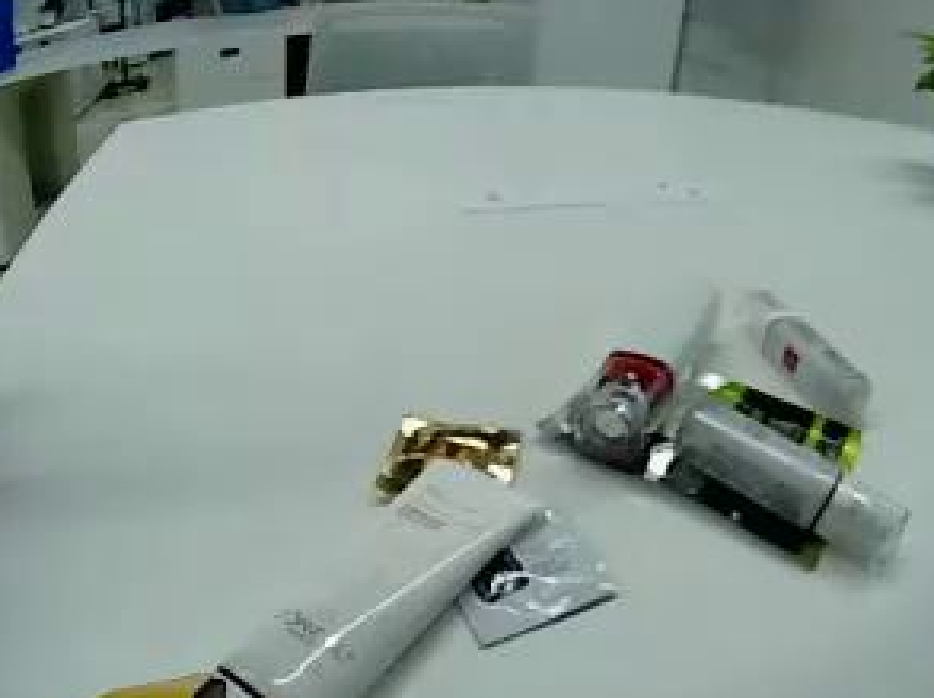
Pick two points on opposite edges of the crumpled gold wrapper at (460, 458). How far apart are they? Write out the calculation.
Real size ≈ 6.6 cm
Endpoints: (387, 458), (518, 458)
Apparent size = 518 − 387 = 131 px
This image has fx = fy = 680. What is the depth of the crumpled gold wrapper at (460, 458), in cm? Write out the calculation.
Depth = focal length × real size / apparent size = 680 × 6.6 / 131 = 34.3 cm
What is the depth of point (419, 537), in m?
0.268
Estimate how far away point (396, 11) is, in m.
1.145
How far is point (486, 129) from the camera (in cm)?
85.5
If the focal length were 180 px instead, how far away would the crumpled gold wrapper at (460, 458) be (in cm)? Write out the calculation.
Depth = focal length × real size / apparent size = 180 × 6.6 / 131 = 9.1 cm
